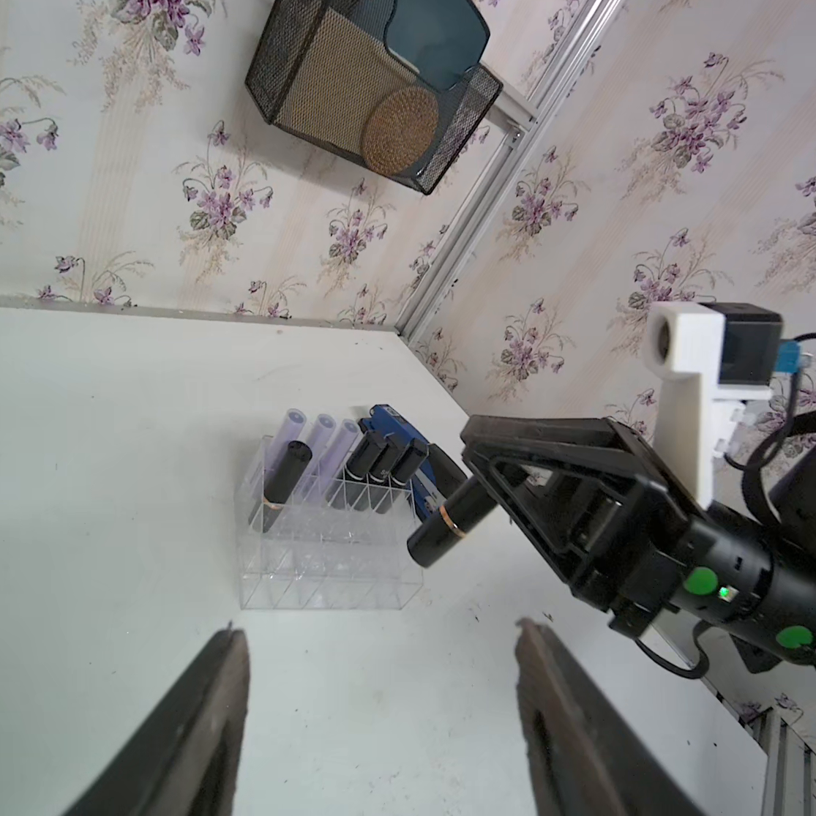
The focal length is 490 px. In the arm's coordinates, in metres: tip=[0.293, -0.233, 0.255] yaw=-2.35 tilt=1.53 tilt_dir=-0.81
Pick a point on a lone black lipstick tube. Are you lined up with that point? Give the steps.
Lone black lipstick tube: at (286, 474)
Spot straight below the gripper: below the image
Offset right in the image ≈ 0.013 m
Offset up in the image ≈ 0.225 m
Image right, in the arm's axes = (cos(yaw), sin(yaw)) = (cos(-2.35), sin(-2.35)) = (-0.703, -0.711)
Image up, in the arm's axes = (-sin(yaw), cos(yaw)) = (0.711, -0.703)
Move = offset right × image right + offset up × image up = 0.013 × (-0.703, -0.711) + 0.225 × (0.711, -0.703) = (0.151, -0.167) m
New position = tip + move = (0.293, -0.233) + (0.151, -0.167) = (0.444, -0.400) m
Length of the move = √(0.151² + (-0.167)²) = 0.225 m
Lined up (within 0.02 m)? 0.225 ≥ 0.02, so no
